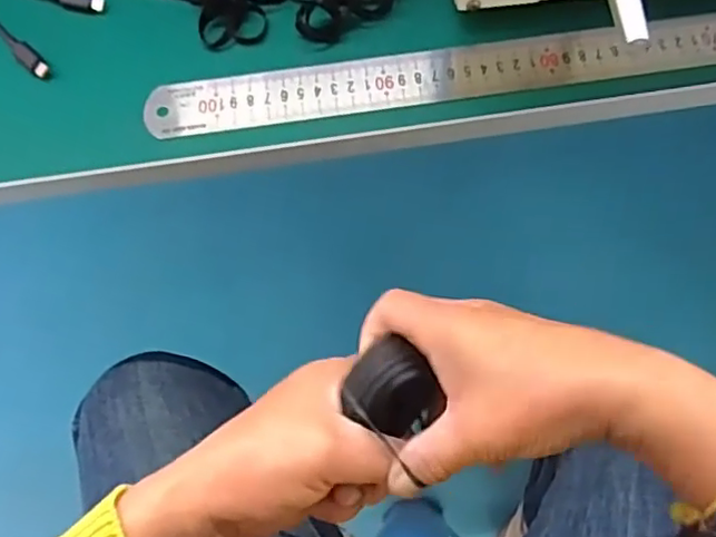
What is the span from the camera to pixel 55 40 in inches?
20.43

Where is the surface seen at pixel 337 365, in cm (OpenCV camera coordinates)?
(-0.8, 4.4, 30.2)

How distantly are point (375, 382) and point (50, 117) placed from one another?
0.41 m

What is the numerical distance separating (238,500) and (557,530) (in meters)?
0.32

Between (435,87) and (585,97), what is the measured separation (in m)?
0.09

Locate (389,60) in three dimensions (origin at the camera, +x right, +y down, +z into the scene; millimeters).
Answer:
(21, -126, 411)

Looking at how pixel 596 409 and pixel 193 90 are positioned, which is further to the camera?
pixel 193 90

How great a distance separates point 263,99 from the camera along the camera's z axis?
0.41 meters

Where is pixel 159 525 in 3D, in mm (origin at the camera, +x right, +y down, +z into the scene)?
(-76, 101, 265)

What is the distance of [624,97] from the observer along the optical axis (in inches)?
15.12

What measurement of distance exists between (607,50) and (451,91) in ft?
0.32

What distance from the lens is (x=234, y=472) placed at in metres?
0.27

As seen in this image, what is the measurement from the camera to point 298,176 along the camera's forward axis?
1517 millimetres

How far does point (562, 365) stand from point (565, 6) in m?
0.26

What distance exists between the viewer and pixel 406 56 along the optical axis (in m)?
0.41

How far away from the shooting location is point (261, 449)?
268mm

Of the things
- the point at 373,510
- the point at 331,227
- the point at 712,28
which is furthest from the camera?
the point at 331,227

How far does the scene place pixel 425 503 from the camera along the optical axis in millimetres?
1030

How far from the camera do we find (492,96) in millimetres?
393

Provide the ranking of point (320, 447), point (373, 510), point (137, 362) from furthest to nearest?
point (373, 510), point (137, 362), point (320, 447)

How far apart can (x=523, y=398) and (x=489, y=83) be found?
0.22m

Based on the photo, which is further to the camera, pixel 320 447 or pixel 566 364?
pixel 320 447

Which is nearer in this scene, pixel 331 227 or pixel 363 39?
pixel 363 39
